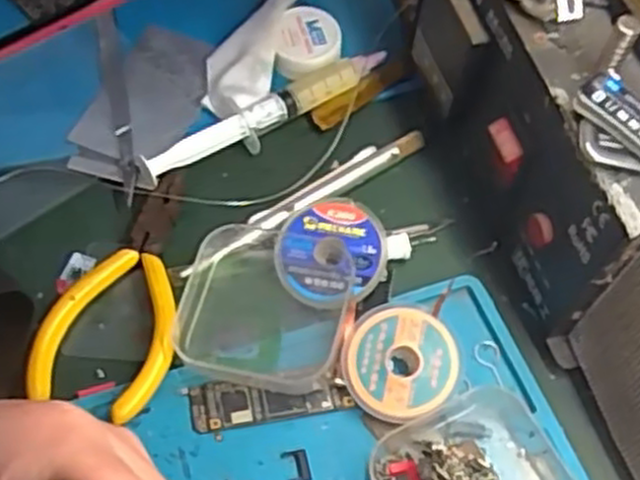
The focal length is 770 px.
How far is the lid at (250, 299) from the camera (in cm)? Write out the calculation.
Edges: (184, 287), (342, 334)
True span parallel to the image plane: about 6.6 cm
Span in pixels = sqrt((342 - 184)^2 + (334 - 287)^2) = 165 px
Depth = focal length * true span / span in pixels = 770 * 6.6 / 165 = 30.8 cm
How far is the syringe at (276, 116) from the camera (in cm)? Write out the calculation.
Edges: (141, 179), (385, 52)
True span parallel to the image plane: about 12.4 cm
Span in pixels = sqrt((385 - 141)^2 + (179 - 52)^2) = 275 px
Depth = focal length * true span / span in pixels = 770 * 12.4 / 275 = 34.7 cm
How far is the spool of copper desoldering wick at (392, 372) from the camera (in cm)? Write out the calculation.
Edges: (340, 364), (460, 364)
True span parallel to the image plane: about 4.6 cm
Span in pixels = 460 - 340 = 120 px
Depth = focal length * true span / span in pixels = 770 * 4.6 / 120 = 29.5 cm
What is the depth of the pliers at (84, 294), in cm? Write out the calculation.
Edges: (179, 175), (109, 420)
True span parallel to the image plane: about 10.2 cm
Span in pixels = sqrt((179 - 109)^2 + (420 - 175)^2) = 255 px
Depth = focal length * true span / span in pixels = 770 * 10.2 / 255 = 30.8 cm
